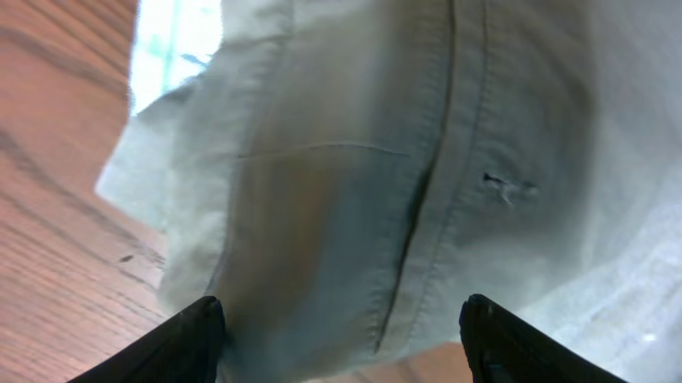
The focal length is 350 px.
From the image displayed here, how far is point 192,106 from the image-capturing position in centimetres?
16.6

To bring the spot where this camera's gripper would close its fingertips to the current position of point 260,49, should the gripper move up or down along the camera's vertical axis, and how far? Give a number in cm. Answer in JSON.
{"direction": "up", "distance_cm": 9.9}

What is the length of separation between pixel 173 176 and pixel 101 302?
0.276ft

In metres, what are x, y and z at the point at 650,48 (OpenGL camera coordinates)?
(0.156, 0.073, -0.174)

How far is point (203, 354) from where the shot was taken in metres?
0.085

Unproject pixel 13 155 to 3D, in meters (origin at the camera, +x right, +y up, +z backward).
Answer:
(-0.162, 0.018, -0.168)

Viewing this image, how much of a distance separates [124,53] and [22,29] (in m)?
0.044

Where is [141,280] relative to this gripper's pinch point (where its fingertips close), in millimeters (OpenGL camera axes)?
(-108, -14, -89)

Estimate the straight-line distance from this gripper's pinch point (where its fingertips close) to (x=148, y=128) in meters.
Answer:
0.136

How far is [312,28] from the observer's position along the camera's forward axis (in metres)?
0.155

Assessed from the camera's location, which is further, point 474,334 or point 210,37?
point 210,37

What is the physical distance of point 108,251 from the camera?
0.591 feet

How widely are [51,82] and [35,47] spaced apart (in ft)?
0.053

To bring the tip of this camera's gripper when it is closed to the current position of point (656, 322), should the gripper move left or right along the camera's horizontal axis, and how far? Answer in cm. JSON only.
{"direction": "right", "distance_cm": 18.6}

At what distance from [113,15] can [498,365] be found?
0.204 metres

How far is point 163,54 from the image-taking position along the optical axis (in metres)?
0.162

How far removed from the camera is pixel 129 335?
0.191m

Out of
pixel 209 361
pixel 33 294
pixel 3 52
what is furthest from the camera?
pixel 33 294

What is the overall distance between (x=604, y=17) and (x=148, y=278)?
0.883 feet

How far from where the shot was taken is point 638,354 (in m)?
0.207

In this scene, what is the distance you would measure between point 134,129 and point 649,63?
0.262 m

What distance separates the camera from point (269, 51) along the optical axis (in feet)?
0.517

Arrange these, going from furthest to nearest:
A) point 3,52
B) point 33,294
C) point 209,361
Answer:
point 33,294 → point 3,52 → point 209,361

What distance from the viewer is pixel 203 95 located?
16.4 cm

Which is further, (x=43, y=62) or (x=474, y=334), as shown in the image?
(x=43, y=62)

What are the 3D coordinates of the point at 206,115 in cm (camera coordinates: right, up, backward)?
(-6.5, 3.6, -16.3)
